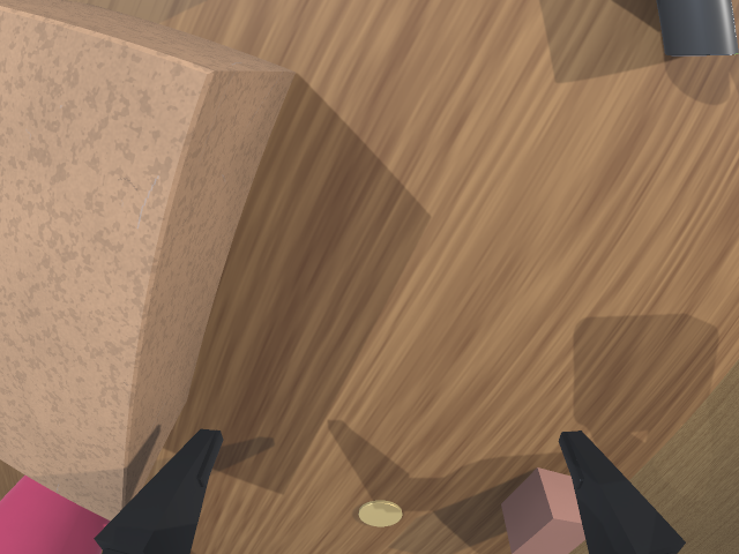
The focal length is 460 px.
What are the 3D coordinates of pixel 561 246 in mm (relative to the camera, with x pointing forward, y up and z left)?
(151, 11, -68)

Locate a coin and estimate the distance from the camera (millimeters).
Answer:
(380, 513), 213 millimeters

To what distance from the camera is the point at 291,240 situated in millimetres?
154

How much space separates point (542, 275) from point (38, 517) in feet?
0.853

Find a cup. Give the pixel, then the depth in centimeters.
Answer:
(36, 524), 16.1 centimeters

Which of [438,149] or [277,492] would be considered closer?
[438,149]

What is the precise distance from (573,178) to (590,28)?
5.1 cm

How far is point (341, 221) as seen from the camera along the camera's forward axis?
151mm

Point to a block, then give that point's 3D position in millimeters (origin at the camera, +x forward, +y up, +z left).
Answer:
(543, 515), at (177, -108, -78)

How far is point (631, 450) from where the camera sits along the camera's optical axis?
0.640 feet

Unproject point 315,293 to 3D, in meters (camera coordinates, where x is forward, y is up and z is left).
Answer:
(0.162, -0.006, 0.019)

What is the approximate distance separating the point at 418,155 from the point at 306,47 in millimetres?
49

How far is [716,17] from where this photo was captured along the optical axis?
0.298ft

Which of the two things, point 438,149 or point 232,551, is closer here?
point 438,149

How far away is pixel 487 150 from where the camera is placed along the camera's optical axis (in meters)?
0.139

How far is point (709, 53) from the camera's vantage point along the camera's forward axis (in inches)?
3.82

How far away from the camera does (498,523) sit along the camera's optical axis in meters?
0.219

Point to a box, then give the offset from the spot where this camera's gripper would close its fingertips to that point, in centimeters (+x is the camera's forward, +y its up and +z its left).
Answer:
(74, 226), offset (-4.4, 5.6, 6.5)

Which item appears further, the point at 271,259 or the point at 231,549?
the point at 231,549

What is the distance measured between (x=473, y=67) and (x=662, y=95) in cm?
6.8

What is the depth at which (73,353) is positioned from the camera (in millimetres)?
91
